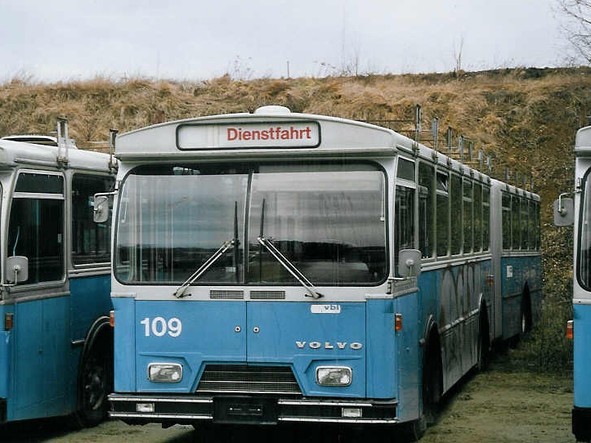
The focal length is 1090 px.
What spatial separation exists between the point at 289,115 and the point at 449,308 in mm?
3938

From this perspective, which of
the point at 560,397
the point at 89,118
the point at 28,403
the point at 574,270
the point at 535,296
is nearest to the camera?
the point at 574,270

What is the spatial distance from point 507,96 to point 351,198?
21.5 metres

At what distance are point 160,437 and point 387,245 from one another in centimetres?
340

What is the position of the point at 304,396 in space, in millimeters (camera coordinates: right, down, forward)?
(72, 1406, 8785)

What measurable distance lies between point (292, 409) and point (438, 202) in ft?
11.1

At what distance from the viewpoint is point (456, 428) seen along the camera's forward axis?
1126 centimetres

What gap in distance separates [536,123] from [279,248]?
21188mm

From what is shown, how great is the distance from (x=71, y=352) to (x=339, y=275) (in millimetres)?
3548

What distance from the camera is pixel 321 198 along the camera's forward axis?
8.86 meters

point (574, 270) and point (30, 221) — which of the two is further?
point (30, 221)

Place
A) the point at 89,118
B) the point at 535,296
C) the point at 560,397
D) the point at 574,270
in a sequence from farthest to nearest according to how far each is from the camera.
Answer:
the point at 89,118, the point at 535,296, the point at 560,397, the point at 574,270

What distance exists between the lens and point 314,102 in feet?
99.8

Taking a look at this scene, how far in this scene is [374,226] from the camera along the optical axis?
8829mm

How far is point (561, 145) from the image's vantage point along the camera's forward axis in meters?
28.4

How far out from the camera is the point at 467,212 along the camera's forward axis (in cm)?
1358

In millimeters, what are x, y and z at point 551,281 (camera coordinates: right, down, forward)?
(5886, 1383, 25183)

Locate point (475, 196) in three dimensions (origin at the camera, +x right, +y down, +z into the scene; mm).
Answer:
(2344, -325, 14260)

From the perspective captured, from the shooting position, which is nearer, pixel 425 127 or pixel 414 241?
pixel 414 241

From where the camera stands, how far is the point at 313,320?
8.86 m

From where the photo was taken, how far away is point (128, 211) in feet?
30.1

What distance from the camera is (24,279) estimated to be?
9600mm

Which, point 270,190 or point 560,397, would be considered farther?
point 560,397
